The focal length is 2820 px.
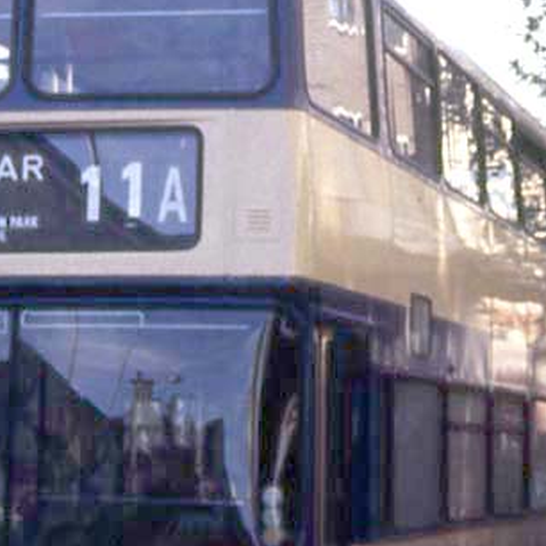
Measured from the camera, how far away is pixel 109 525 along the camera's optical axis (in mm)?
11414

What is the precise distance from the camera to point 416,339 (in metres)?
14.3

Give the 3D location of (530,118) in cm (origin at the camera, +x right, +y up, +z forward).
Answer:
(179, 107, 1970)

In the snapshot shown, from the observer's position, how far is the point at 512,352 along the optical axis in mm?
18088

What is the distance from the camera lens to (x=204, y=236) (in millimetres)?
11474

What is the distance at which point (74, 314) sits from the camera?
37.9 ft

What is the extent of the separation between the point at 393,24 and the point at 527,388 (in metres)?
5.00

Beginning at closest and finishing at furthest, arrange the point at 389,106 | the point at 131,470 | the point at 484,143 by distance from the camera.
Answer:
the point at 131,470 → the point at 389,106 → the point at 484,143

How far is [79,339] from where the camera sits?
11515mm

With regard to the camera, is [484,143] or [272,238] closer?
[272,238]

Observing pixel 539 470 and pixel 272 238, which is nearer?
pixel 272 238

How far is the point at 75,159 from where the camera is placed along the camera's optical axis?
11.7 m

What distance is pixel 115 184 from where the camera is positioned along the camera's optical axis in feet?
38.2

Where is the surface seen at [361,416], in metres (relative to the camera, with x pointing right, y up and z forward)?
(0.40, -0.65, 12.84)

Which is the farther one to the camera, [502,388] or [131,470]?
[502,388]

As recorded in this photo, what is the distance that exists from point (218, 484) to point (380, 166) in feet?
8.77

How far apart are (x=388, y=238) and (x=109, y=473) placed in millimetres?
2640

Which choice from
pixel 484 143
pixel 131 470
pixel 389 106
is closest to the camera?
pixel 131 470

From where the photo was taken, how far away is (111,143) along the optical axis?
1165 cm

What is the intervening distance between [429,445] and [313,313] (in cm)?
330

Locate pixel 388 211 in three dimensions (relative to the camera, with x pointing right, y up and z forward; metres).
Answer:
(0.55, 0.30, 13.58)

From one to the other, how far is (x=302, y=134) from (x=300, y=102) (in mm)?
134

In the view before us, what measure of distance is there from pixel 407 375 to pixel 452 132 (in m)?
2.52
